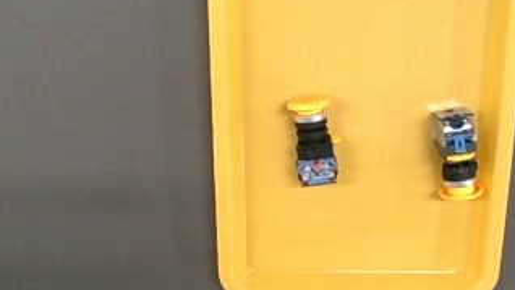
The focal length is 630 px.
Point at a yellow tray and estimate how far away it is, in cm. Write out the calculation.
Pixel: (389, 26)
Edge pixels: (214, 123), (514, 123)
Size in pixels = 514 − 214 = 300 px
Actual size ≈ 26.5 cm
Distance from the camera = focal length × actual size / size in pixels = 630 × 26.5 / 300 = 55.6 cm
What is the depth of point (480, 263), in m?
0.60
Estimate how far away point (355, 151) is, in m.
0.59
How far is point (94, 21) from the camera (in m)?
0.57
